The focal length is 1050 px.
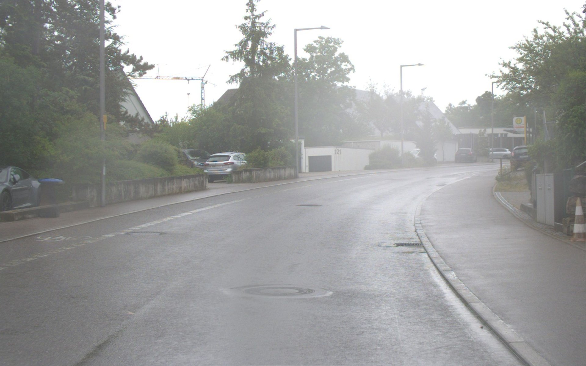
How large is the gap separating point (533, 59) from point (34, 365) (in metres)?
17.8

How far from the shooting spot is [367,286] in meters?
13.3

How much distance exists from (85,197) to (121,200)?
214 centimetres

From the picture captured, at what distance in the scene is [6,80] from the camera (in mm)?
28709

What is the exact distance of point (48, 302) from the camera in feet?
37.4

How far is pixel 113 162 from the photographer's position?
30.1 metres

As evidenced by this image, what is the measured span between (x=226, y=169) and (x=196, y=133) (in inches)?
394

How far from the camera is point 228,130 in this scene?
5937 centimetres

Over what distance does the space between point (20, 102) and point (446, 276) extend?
1754 centimetres

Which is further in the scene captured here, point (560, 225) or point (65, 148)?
point (65, 148)

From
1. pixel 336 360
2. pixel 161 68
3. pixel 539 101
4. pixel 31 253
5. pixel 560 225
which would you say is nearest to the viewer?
pixel 336 360

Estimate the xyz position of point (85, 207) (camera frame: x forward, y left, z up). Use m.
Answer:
(28.00, 5.51, -0.76)

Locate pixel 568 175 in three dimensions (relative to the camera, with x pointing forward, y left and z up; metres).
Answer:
(22.75, -6.03, 0.09)

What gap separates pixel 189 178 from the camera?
3887 centimetres

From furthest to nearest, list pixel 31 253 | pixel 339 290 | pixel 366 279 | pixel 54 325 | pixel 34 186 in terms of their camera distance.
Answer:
pixel 34 186
pixel 31 253
pixel 366 279
pixel 339 290
pixel 54 325

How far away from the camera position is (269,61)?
59.2 m

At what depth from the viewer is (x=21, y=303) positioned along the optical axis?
11333 mm

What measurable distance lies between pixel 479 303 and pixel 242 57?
4895 cm

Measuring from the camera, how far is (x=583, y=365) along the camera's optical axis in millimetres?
7937

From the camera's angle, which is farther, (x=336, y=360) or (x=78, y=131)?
(x=78, y=131)

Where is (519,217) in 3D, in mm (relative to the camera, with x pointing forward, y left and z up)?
(24916, -5429, -913)

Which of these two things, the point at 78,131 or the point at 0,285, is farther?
the point at 78,131

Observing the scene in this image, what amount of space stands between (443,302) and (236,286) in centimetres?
259
